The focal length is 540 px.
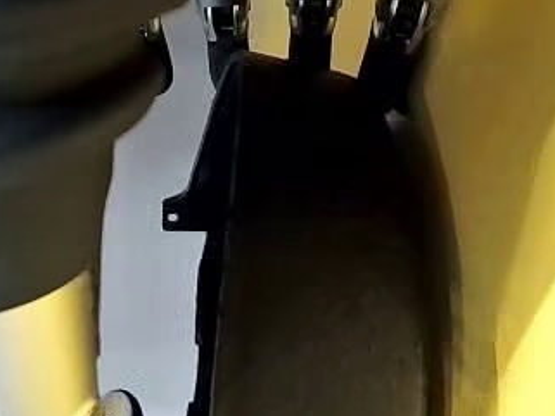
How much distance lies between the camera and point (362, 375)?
0.375ft

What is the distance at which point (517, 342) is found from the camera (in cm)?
11.0

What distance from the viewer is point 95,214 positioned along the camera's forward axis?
0.07 m

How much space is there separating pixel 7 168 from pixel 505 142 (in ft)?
0.30

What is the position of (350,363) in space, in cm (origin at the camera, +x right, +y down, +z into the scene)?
(1.5, 3.2, 11.4)

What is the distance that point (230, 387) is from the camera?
106 mm

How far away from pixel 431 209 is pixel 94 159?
9.1cm

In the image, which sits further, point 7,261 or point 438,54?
point 438,54

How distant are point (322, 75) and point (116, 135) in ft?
0.28

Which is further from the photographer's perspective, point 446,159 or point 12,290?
point 446,159

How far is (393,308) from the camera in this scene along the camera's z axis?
121mm

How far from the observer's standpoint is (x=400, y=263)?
0.409 ft

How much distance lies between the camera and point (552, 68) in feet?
0.33

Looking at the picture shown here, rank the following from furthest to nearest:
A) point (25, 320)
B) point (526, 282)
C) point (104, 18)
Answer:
point (526, 282) → point (25, 320) → point (104, 18)

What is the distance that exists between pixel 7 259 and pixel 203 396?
0.181 ft

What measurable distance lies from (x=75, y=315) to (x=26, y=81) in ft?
0.12

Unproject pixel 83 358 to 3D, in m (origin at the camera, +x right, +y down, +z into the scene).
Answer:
(-0.029, 0.022, 0.084)

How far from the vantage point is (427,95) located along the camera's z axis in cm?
13.0

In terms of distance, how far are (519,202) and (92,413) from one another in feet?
0.29

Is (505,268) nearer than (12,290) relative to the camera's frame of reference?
No

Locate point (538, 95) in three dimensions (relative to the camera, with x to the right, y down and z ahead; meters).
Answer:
(0.050, -0.022, 0.103)

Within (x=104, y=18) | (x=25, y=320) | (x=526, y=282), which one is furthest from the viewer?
(x=526, y=282)

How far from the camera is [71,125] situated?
55mm
